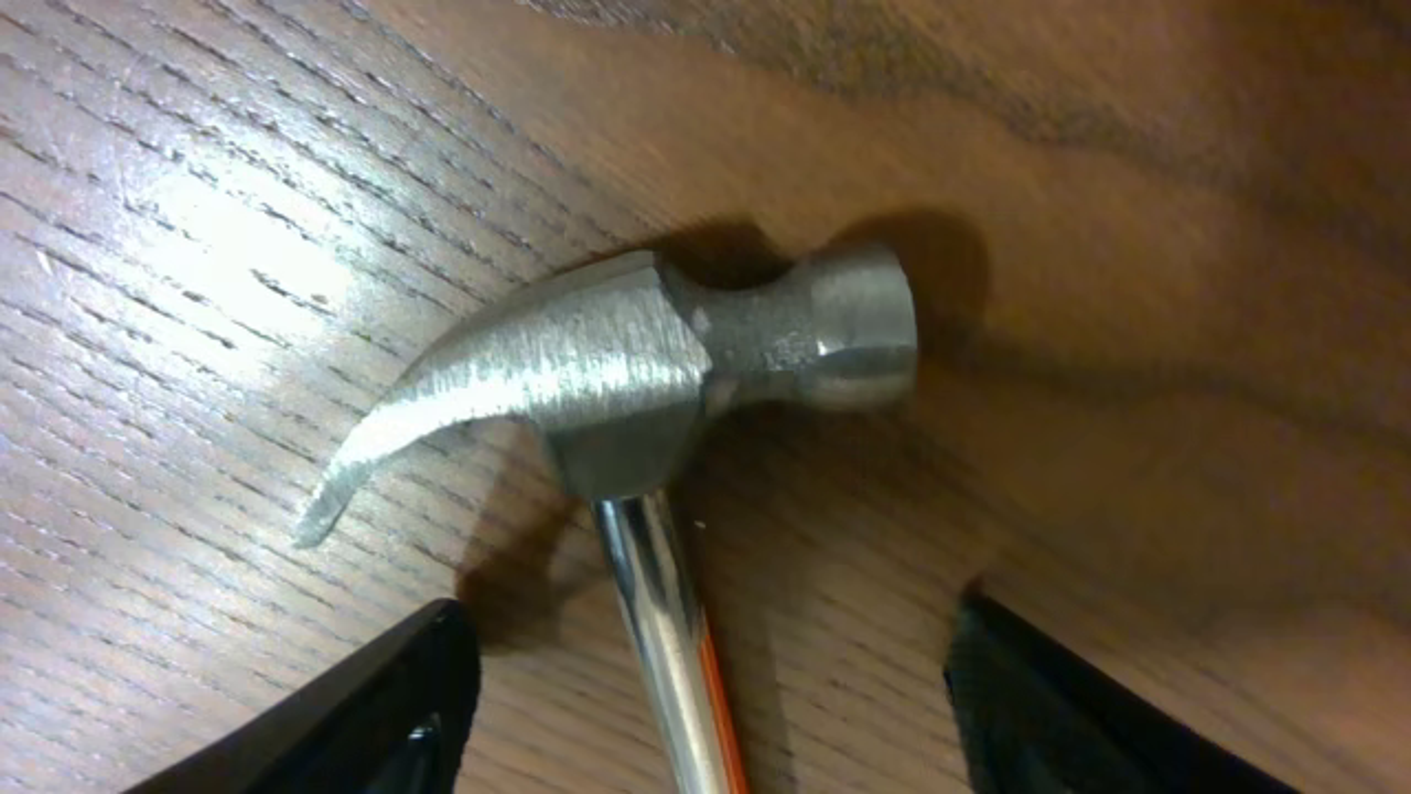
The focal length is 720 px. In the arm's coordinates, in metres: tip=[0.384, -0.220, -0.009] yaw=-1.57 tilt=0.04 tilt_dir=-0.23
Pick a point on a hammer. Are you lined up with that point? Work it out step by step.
Hammer: at (614, 353)
Where the gripper would land: (697, 656)
Gap right in the picture ≈ -0.008 m
Gap up in the picture ≈ 0.046 m
Picture right, in the arm's axes = (cos(yaw), sin(yaw)) = (cos(-1.57), sin(-1.57)) = (0.001, -1.000)
Picture up, in the arm's axes = (-sin(yaw), cos(yaw)) = (1.000, 0.001)
Move = gap right × picture right + gap up × picture up = -0.008 × (0.001, -1.000) + 0.046 × (1.000, 0.001) = (0.046, 0.008) m
Goal = tip + move = (0.384, -0.220) + (0.046, 0.008) = (0.430, -0.212) m
Distance to move = √(0.046² + 0.008²) = 0.047 m
Lined up (within 0.02 m)? 0.047 ≥ 0.02, so no
